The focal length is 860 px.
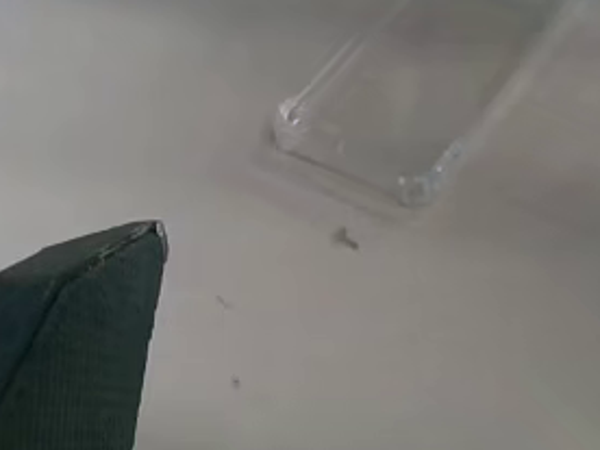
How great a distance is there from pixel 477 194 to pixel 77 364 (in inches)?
7.07

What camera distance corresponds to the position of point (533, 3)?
283 mm

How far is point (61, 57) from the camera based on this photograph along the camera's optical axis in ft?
0.939

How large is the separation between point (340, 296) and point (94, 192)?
79 mm

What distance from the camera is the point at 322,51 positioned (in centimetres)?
28.0

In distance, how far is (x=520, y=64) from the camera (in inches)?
10.54

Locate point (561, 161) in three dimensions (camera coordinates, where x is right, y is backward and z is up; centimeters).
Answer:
(7.6, -24.4, 1.9)

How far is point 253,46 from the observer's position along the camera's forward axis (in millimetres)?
284

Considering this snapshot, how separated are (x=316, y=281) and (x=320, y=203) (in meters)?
0.027

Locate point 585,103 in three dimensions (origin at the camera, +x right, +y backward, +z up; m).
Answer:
(0.088, -0.256, 0.038)

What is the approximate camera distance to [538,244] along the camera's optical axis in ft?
0.747

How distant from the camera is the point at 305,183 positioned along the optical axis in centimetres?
24.9

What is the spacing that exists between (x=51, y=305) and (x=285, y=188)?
0.582 ft

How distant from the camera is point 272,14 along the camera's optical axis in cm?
29.3

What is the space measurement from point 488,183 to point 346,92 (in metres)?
0.056

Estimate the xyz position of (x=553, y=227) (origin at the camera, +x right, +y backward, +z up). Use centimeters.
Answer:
(7.0, -23.0, 0.0)

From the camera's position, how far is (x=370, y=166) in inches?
9.86
